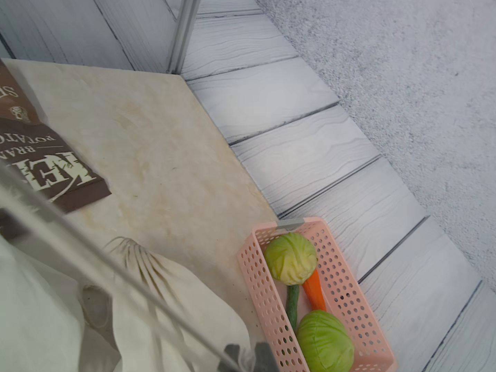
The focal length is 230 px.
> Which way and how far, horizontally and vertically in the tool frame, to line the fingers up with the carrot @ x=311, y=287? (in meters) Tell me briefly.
Move 0.13 meters right and 0.23 meters down.
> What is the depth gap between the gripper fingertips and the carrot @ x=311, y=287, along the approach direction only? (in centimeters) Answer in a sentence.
Only counting the approach direction, the carrot @ x=311, y=287 is forward of the fingertip plane by 29 centimeters.
